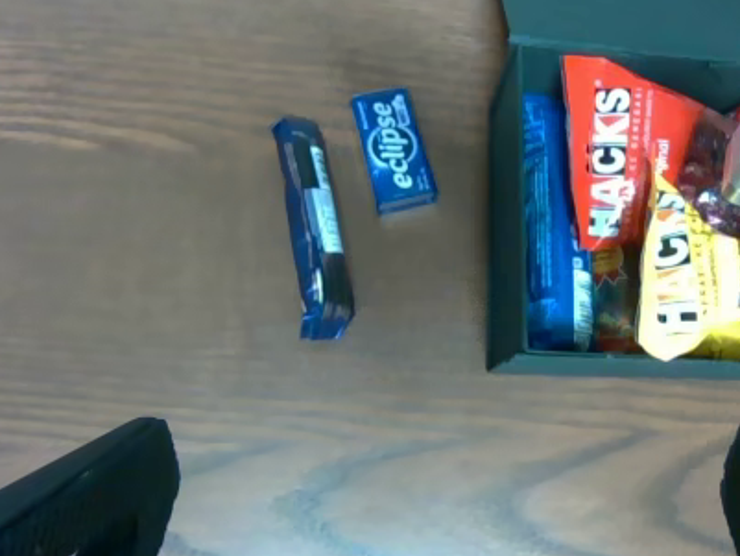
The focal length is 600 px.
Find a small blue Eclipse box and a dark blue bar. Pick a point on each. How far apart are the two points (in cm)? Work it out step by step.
Small blue Eclipse box: at (395, 152), depth ≈ 37.8 cm
Dark blue bar: at (314, 226), depth ≈ 35.0 cm
Offset in the image plane ≈ 6.5 cm
Depth offset = 37.8 − 35.0 = 2.8 cm
Straight-line distance = √(offset in the image plane² + depth offset²) = √(6.5² + 2.8²) = 7.1 cm
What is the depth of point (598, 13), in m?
0.377
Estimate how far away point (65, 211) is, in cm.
36.7
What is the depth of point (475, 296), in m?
0.378
